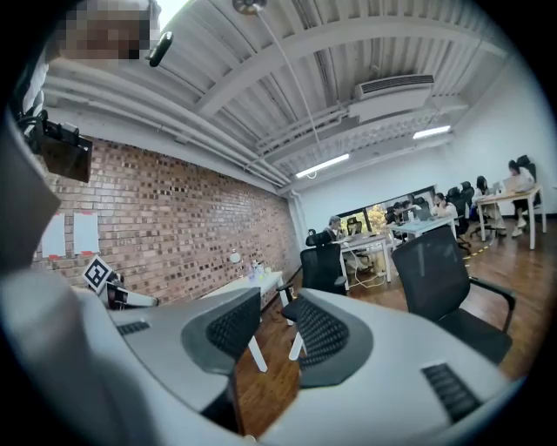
> For this photo, is the surface at (278, 123) or the surface at (179, 170) closer to the camera? Reply in plain English.
When the surface at (278, 123) and the surface at (179, 170) are compared by distance to the camera, the closer is the surface at (179, 170).
> depth check: the surface at (352, 138) vs the surface at (197, 266), which is farther
Reply in plain English.
Measured from the camera, the farther of the surface at (352, 138) and the surface at (197, 266) is the surface at (352, 138).
> Which one is closer to the lens, the surface at (284, 239) or the surface at (377, 276), in this image? Reply in plain English.
Weighing the surface at (284, 239) against the surface at (377, 276) for camera distance, the nearer is the surface at (377, 276).
